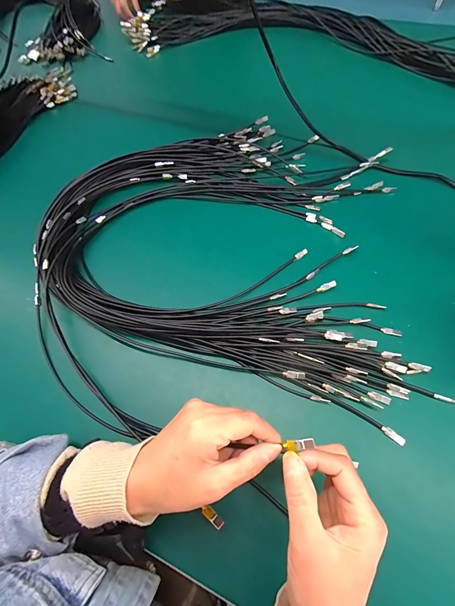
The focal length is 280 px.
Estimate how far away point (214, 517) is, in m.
0.244
